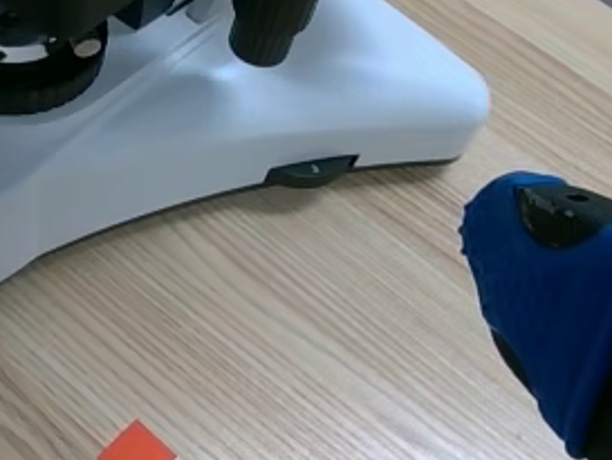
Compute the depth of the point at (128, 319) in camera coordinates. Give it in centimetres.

Approximately 32.7 cm.

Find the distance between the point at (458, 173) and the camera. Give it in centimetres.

Approximately 42.3 cm.

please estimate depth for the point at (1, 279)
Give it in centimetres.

Approximately 29.7 cm.

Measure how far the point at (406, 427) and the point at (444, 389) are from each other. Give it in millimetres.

Approximately 25 mm.

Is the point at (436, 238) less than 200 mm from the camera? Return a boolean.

False

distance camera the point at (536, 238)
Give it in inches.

Approximately 4.2 in.

